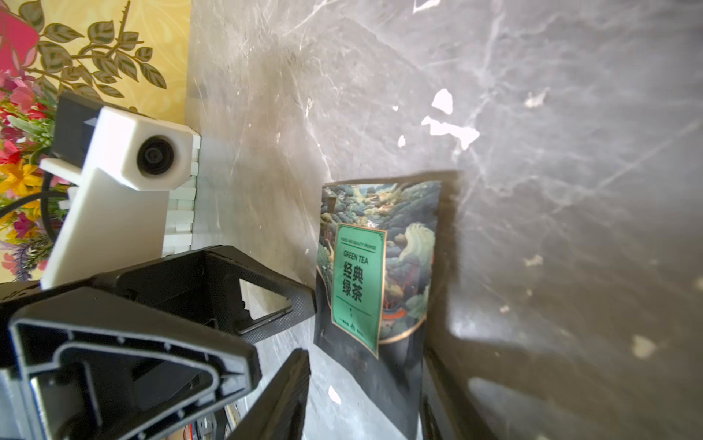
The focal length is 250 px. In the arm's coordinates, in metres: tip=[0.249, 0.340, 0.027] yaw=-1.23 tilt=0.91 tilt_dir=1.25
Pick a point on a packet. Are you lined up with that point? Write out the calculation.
Packet: pixel (373, 273)
Where the gripper would land if it went straight down: (386, 349)
Error right in the image ≈ -0.006 m
Error up in the image ≈ 0.029 m
Image right, in the arm's axes = (cos(yaw), sin(yaw)) = (cos(-1.23), sin(-1.23)) = (0.334, -0.942)
Image up, in the arm's axes = (-sin(yaw), cos(yaw)) = (0.942, 0.334)
Move = error right * image right + error up * image up = -0.006 * (0.334, -0.942) + 0.029 * (0.942, 0.334) = (0.025, 0.015) m
New position = tip + move = (0.249, 0.340) + (0.025, 0.015) = (0.274, 0.355) m
Distance to move = sqrt(0.025^2 + 0.015^2) = 0.029 m
Lined up (within 0.02 m)? 0.029 >= 0.02, so no
